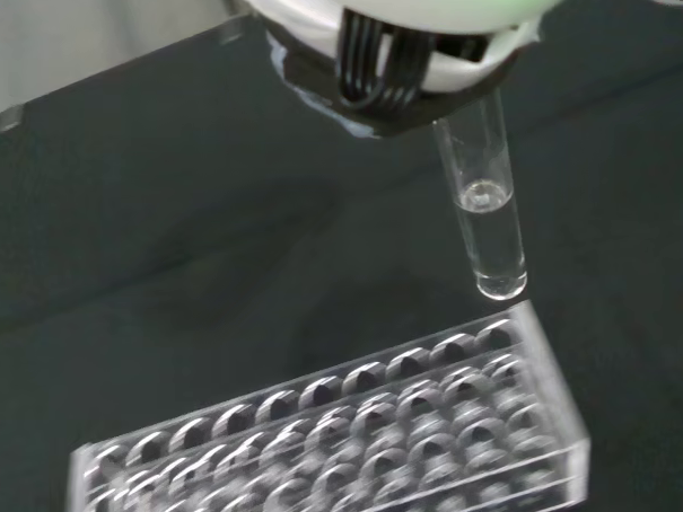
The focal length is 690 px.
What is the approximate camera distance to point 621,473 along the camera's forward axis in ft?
1.193

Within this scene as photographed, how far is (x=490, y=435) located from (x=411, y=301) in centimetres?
11.0

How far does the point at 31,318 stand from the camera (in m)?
0.549

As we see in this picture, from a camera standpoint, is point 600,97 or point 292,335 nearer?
point 292,335

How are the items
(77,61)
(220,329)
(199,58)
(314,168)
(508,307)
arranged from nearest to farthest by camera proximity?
(508,307), (220,329), (314,168), (199,58), (77,61)

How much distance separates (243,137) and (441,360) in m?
0.309

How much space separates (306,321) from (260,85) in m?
0.291

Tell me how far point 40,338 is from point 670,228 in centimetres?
45.7

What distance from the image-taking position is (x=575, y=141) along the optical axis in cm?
51.8

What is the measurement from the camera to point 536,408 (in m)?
0.385

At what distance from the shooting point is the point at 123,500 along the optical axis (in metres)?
0.392

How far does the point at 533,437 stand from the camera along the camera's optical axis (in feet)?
1.250

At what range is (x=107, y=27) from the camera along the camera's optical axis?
999mm

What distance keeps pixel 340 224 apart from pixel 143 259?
16.4cm

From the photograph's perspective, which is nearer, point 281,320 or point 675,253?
point 675,253

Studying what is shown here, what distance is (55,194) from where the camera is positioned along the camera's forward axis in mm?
643

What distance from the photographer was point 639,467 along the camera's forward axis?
1.192 ft

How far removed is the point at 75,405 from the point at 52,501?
6.7 centimetres

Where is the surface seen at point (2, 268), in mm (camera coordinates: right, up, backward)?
(-290, -11, -595)

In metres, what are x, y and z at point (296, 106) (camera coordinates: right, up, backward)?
(-0.041, 0.138, -0.634)

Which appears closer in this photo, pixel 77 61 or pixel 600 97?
pixel 600 97

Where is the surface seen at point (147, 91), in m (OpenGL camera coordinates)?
(-0.200, 0.169, -0.714)

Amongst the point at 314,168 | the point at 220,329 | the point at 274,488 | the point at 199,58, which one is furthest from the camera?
the point at 199,58
